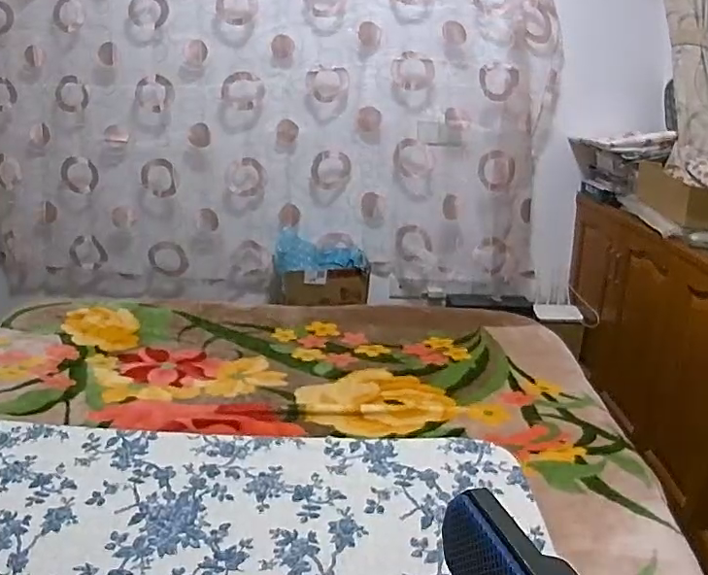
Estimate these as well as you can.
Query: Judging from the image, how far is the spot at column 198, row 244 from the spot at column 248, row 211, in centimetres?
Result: Somewhere around 19.5 cm.
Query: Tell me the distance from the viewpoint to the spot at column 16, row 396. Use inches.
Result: It's 36.1 in away.
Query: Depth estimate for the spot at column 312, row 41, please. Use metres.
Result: Depth: 1.727 m.
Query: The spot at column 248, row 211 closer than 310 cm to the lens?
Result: yep
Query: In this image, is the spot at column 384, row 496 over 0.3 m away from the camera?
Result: yep
